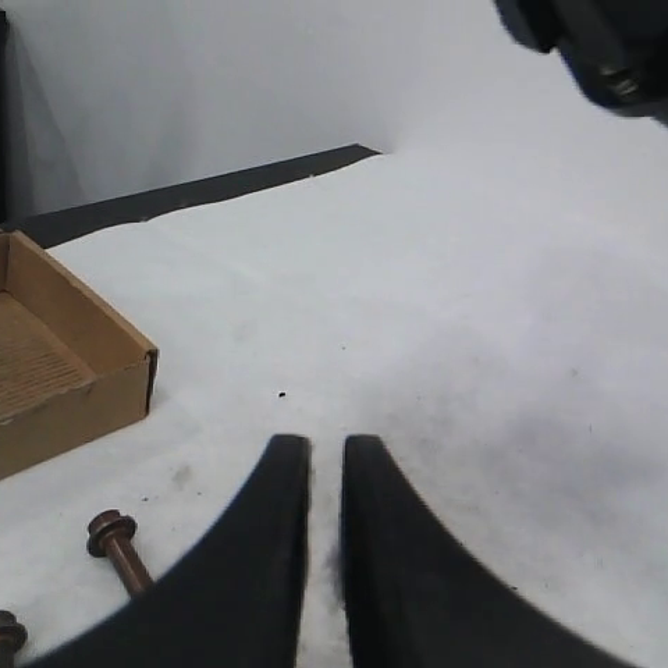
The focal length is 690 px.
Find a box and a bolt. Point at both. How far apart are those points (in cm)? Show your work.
Box: pixel (4, 365), depth ≈ 37.4 cm
Bolt: pixel (110, 529), depth ≈ 27.7 cm
Gap in the image plane ≈ 10.3 cm
Depth gap = 37.4 − 27.7 = 9.7 cm
Straight-line distance = √(gap in the image plane² + depth gap²) = √(10.3² + 9.7²) = 14.1 cm
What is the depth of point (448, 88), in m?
0.776
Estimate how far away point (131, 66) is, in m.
1.093
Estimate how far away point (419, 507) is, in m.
0.092
